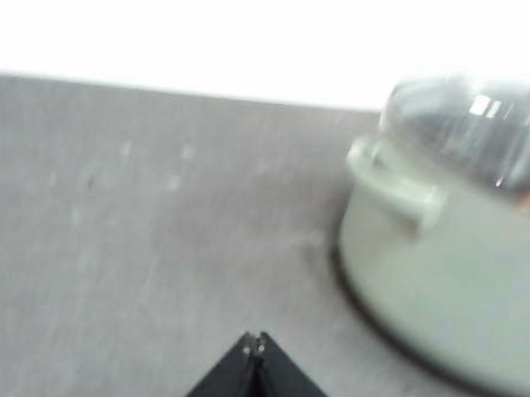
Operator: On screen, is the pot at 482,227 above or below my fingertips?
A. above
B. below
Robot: A
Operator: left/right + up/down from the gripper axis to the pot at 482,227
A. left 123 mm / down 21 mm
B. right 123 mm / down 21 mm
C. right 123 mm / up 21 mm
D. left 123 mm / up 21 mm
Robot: B
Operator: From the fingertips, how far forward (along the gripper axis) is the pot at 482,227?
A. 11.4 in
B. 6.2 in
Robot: B
